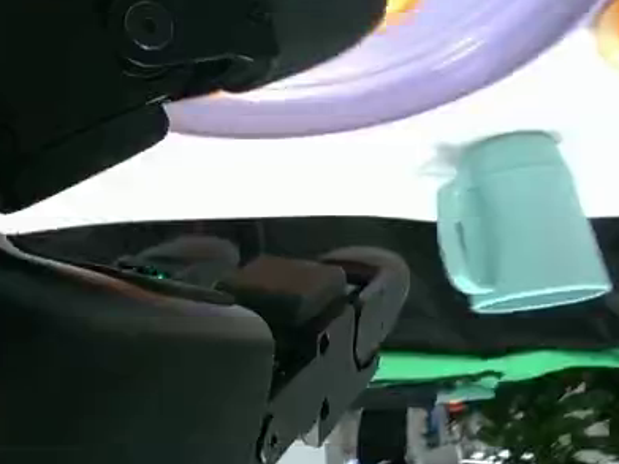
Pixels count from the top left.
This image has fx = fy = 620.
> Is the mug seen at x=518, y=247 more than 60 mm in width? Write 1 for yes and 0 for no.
1
